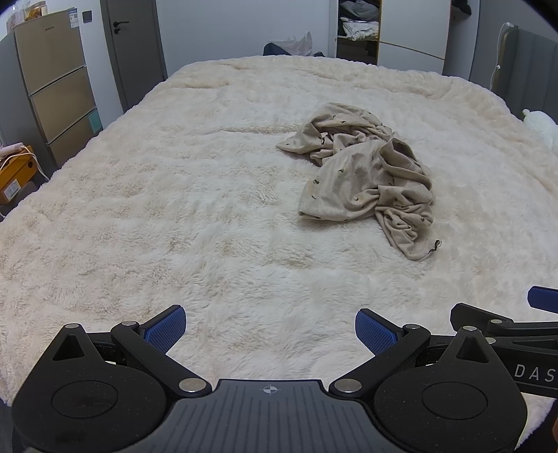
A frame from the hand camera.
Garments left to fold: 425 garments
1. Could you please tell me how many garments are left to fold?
There are 425 garments left to fold.
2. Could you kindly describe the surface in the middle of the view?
It is a broad, cream-coloured, fluffy surface, like a fleecy blanket or bedspread.
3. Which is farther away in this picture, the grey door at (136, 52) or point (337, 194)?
The grey door at (136, 52), I'd say.
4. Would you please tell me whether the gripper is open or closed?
It is open.
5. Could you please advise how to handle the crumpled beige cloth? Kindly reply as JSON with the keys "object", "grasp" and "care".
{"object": "crumpled beige cloth", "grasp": "pinch a raised fold and lift slowly", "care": "avoid gripping the fluffy surface underneath along with it"}
